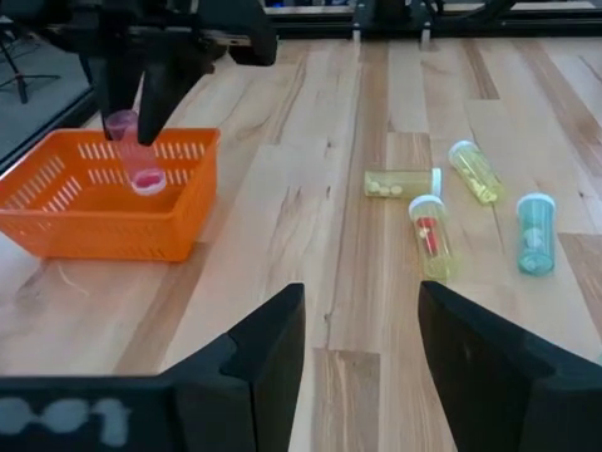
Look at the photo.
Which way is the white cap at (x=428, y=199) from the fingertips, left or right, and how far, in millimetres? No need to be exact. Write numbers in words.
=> right by sixty-four millimetres
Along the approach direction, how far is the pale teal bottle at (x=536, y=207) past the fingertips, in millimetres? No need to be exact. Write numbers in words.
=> one hundred ninety-two millimetres
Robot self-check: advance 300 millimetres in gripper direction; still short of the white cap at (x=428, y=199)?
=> nope
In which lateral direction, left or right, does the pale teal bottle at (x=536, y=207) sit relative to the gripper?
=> right
